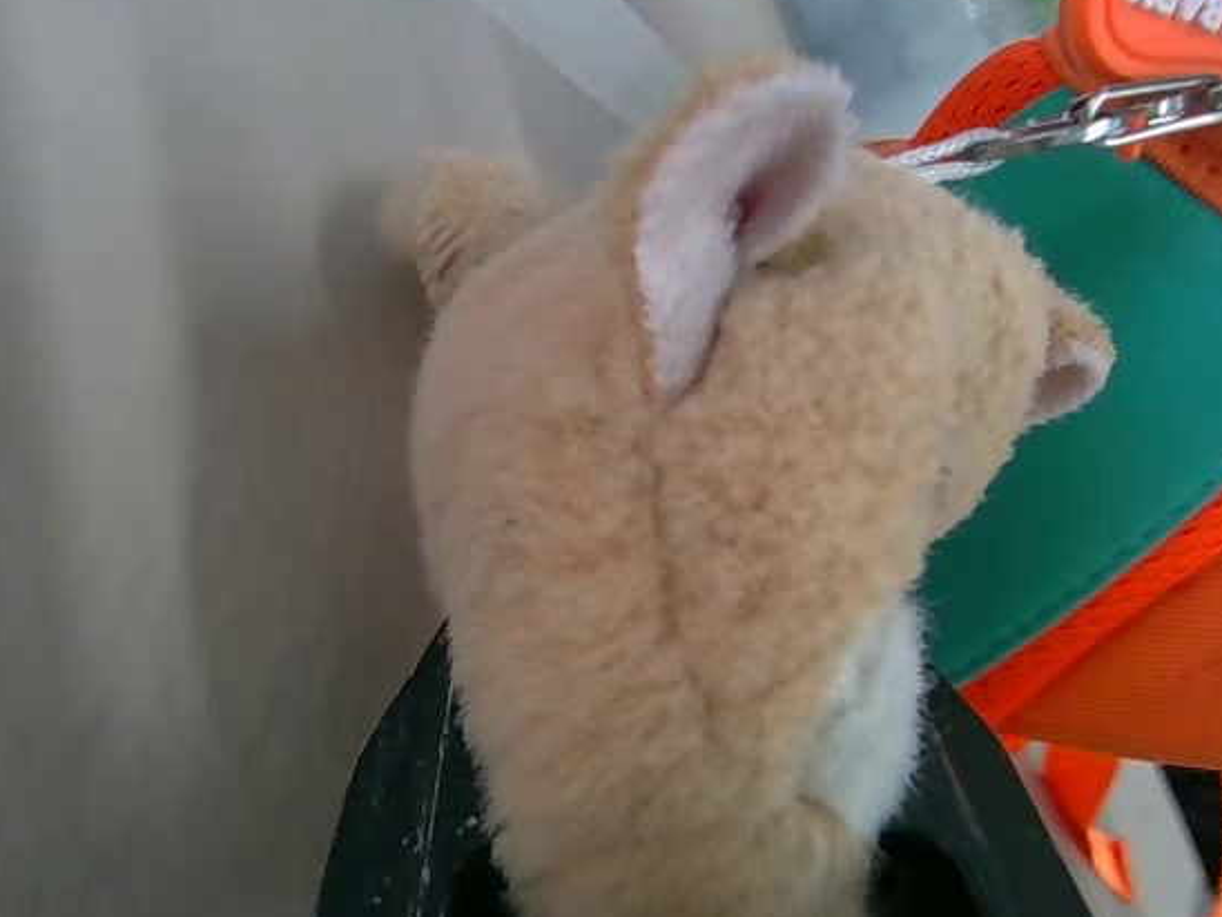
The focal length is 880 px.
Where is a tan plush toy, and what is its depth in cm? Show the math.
Location: (696, 616)
Edges: (684, 98), (868, 875)
Apparent span = √((868 - 684)² + (875 - 98)²) = 798 px
True span ≈ 5.1 cm
Distance from the camera = focal length · true span / apparent span = 880 · 5.1 / 798 = 5.6 cm
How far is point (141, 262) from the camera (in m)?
0.099
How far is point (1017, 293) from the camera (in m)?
0.062
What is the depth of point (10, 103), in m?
0.093
